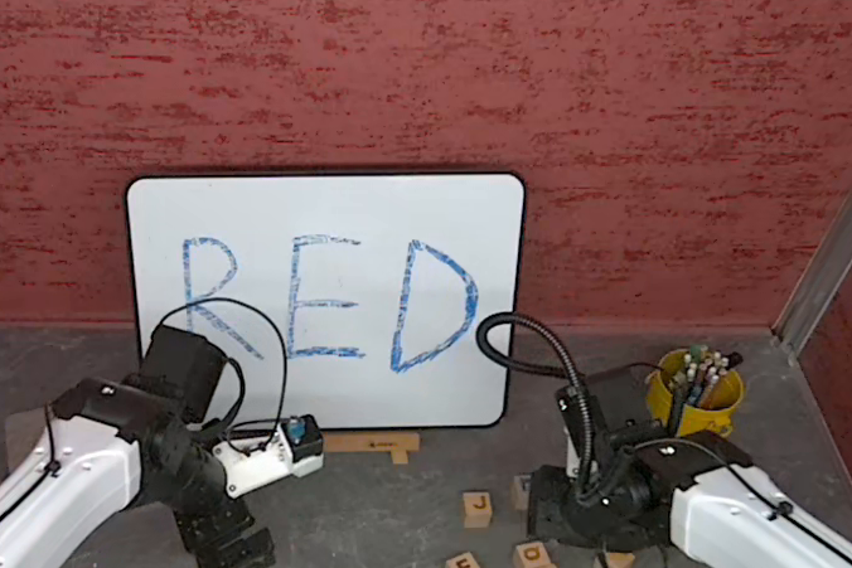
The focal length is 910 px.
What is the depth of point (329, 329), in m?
1.003
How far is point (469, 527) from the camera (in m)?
1.032
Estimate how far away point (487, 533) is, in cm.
103.4
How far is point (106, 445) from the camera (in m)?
0.599
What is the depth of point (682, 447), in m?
0.656
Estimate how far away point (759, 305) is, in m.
1.245
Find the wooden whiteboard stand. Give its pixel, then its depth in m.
(400, 445), 1.054 m
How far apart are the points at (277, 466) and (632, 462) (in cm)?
30.2
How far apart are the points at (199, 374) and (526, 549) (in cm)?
45.1
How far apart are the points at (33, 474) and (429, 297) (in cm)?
54.6
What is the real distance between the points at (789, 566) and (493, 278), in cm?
51.3
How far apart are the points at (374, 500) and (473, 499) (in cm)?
11.4
